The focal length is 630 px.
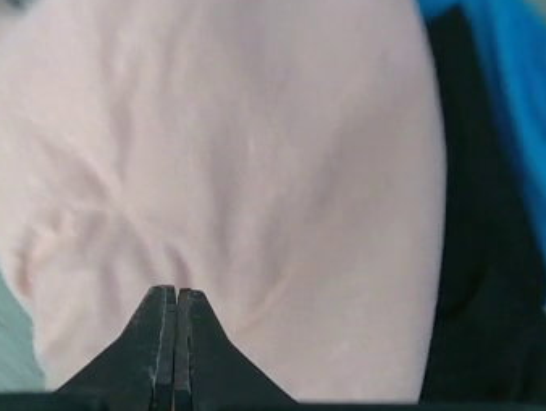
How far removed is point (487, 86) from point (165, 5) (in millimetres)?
134

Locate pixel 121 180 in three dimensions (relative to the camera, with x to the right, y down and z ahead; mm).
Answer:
(-60, -10, 247)

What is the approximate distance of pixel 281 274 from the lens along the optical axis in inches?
9.78

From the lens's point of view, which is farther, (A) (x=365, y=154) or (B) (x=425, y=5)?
(B) (x=425, y=5)

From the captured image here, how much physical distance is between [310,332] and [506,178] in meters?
0.10

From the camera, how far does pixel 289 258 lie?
246 millimetres

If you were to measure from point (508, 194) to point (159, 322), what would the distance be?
19.6 cm

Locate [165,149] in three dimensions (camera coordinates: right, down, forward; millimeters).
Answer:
(-43, -22, 251)

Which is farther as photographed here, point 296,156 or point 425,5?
point 425,5

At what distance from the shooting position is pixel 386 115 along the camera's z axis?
9.40 inches

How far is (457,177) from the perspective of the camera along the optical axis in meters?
0.27

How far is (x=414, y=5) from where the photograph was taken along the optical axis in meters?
0.25

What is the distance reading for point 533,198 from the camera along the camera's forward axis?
0.904 ft

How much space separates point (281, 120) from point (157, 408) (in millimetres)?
178

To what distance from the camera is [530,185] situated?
27.3 cm

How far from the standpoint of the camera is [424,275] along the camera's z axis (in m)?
0.25

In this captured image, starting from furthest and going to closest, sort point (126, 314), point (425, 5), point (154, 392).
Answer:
point (425, 5) > point (126, 314) > point (154, 392)

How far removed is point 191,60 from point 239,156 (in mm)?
43

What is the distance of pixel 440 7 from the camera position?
27.7cm

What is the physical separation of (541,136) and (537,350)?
0.09m

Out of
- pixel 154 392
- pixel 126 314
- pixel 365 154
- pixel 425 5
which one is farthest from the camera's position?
pixel 425 5

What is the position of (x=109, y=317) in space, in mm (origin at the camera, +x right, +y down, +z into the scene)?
(-69, 47, 259)

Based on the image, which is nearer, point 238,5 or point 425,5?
point 238,5
